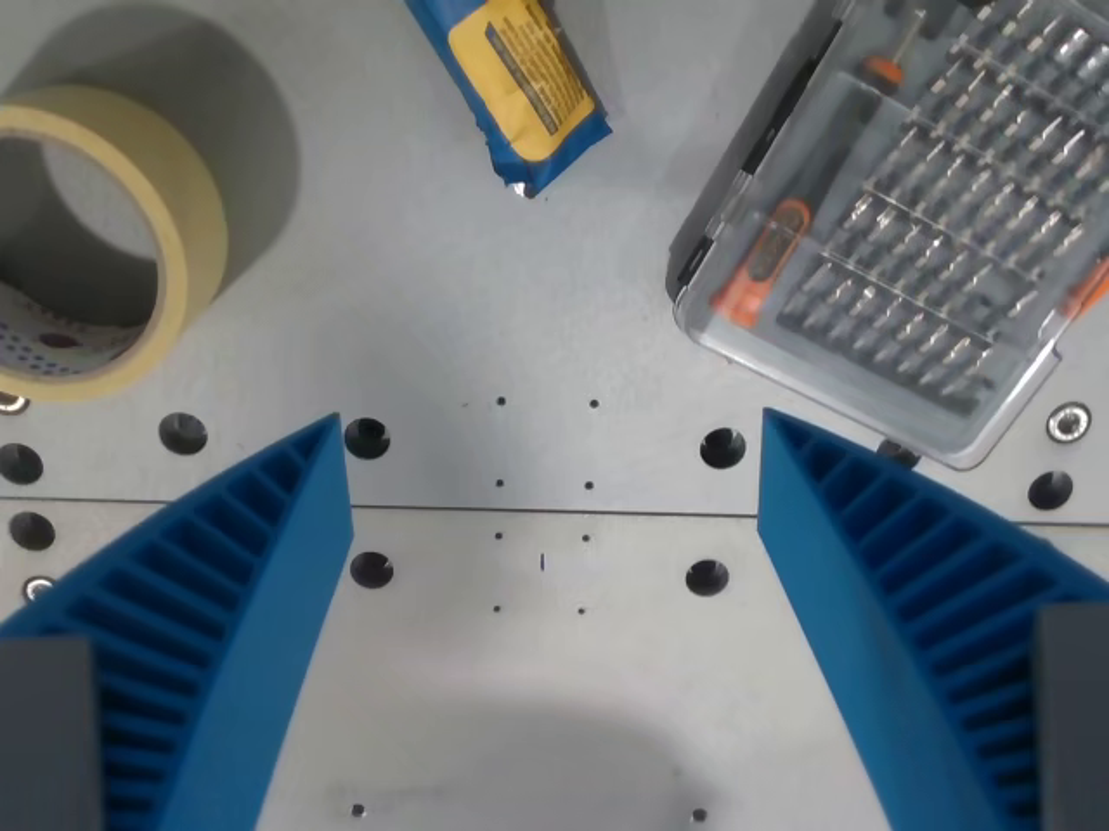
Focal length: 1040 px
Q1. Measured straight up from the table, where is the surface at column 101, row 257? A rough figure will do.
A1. Its height is 0 inches.

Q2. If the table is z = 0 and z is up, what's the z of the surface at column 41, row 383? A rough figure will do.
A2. It's 2 inches up.

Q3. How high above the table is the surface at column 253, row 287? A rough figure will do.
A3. It's 0 inches up.

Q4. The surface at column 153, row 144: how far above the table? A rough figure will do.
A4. It's 1 inch up.

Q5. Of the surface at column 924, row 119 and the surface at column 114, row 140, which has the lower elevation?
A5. It's the surface at column 924, row 119.

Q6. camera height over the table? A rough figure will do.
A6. The camera is at 15 inches.

